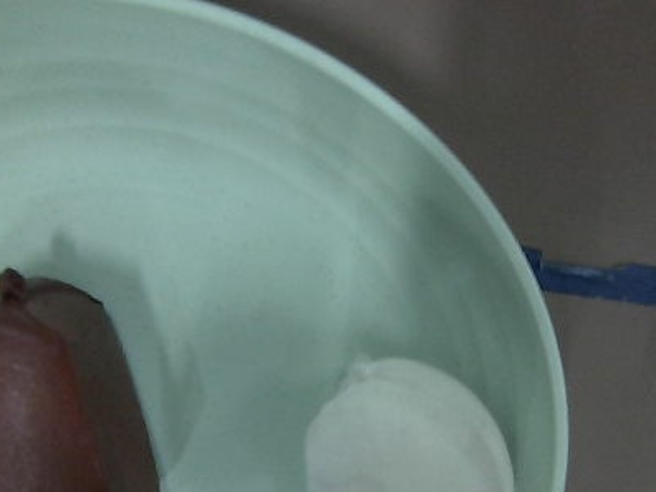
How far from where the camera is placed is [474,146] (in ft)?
0.576

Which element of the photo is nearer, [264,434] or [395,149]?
[395,149]

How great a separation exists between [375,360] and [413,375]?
0.049 feet

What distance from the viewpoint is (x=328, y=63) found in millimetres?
143

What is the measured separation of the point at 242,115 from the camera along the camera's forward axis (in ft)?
0.534

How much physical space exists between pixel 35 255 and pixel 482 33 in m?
0.110

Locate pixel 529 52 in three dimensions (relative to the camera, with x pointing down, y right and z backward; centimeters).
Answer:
(-4.3, 4.5, -17.1)

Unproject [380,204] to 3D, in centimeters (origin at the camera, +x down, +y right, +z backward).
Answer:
(-0.9, 1.1, -16.6)

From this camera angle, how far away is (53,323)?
0.150 metres

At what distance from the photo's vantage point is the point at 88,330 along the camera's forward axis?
6.26 inches

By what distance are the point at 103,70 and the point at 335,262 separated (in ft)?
0.203

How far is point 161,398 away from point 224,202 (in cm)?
5.0

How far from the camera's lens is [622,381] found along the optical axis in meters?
0.190

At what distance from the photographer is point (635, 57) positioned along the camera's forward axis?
171 mm

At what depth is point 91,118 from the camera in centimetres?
16.6

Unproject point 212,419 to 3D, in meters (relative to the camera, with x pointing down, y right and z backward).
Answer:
(0.042, -0.028, -0.185)

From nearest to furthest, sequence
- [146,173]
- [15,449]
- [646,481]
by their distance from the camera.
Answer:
[15,449] → [146,173] → [646,481]

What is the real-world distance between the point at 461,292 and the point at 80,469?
0.085 m

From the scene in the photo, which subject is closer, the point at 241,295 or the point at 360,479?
the point at 360,479

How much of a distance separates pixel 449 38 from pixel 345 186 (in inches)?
1.56

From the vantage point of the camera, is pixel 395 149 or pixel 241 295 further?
pixel 241 295

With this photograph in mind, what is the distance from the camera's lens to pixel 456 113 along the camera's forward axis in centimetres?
17.4

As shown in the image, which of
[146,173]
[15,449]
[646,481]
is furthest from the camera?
[646,481]
